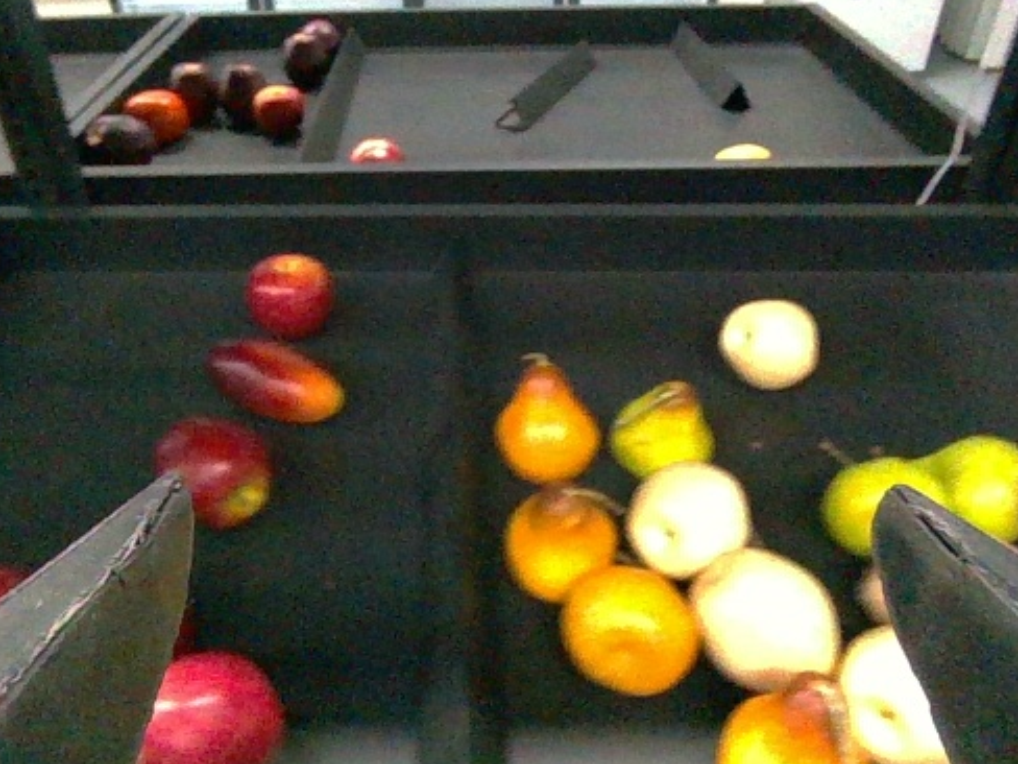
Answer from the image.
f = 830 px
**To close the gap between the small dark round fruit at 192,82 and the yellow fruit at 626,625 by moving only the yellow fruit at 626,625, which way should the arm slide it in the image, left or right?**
Left.

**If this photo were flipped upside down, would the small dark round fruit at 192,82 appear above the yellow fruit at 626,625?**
No.

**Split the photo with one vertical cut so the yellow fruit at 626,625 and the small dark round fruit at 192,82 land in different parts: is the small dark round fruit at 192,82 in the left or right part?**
Left.

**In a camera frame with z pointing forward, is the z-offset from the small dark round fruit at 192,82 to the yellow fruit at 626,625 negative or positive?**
Negative.

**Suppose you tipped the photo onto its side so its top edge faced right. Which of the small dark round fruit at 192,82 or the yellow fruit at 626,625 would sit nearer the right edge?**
The small dark round fruit.

